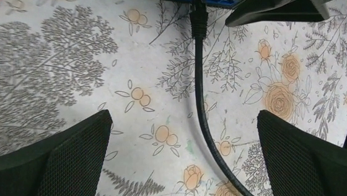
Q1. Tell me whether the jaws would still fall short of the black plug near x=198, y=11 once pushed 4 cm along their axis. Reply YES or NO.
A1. YES

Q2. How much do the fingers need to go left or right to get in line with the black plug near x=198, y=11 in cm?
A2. 1.0 right

